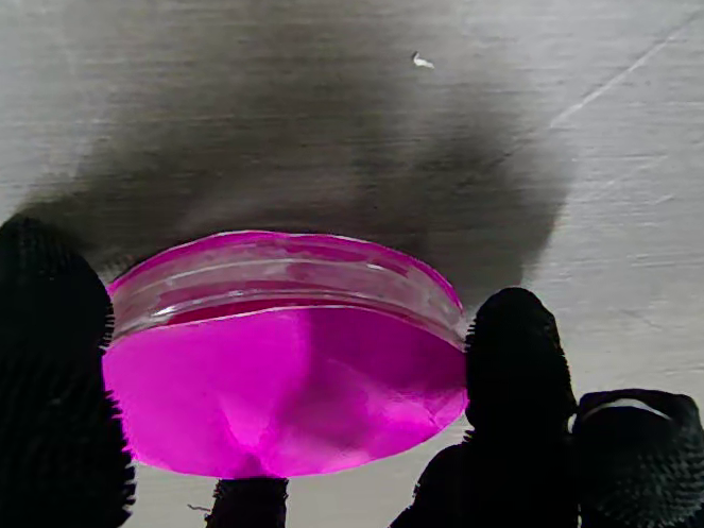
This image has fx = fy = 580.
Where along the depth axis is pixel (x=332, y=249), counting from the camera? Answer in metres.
The camera is 0.10 m from pixel (x=332, y=249).
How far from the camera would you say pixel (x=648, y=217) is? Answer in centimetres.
Close to 12 cm.
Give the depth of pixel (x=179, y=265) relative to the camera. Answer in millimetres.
Maybe 102 mm.
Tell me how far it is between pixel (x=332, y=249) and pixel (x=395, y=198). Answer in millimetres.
It's about 15 mm.
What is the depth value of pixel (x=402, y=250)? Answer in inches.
5 in.
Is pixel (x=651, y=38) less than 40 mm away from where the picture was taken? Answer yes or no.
No.
